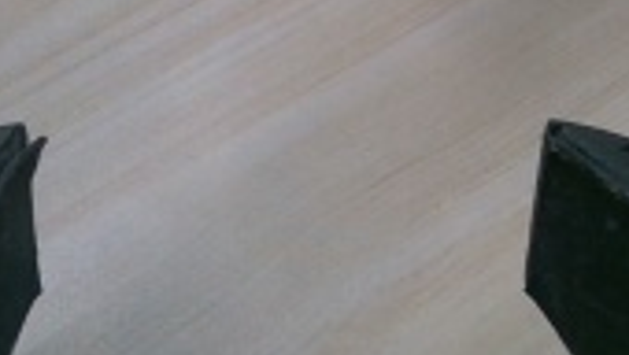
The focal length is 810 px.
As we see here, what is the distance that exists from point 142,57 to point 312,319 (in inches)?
2.51

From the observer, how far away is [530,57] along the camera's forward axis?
19.8 centimetres

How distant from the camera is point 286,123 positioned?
0.552 ft

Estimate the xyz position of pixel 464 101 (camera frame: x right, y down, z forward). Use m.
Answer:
(0.033, -0.017, 0.186)

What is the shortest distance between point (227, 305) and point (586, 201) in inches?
2.88

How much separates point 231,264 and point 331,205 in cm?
2.5

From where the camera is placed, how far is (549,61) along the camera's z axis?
20.0 centimetres

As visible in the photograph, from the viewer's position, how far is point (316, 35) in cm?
18.2

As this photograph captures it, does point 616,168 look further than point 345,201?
No

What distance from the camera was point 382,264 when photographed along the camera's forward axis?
161 millimetres

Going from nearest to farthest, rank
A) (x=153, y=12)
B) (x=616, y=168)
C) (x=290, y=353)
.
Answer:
(x=616, y=168)
(x=290, y=353)
(x=153, y=12)

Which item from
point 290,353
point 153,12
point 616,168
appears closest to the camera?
point 616,168

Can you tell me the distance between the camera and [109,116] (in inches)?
6.14

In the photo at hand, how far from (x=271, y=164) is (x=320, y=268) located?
23mm

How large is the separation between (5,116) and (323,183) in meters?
0.06

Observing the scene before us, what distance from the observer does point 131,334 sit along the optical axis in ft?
0.46

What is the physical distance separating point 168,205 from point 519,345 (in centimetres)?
7.2

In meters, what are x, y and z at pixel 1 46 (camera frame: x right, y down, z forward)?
(-0.064, -0.027, 0.155)

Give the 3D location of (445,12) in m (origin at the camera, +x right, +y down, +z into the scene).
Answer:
(0.031, -0.040, 0.197)

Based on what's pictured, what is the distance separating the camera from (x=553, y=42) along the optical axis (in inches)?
7.99

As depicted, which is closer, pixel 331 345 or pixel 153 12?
pixel 331 345

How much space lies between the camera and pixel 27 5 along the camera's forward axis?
161mm
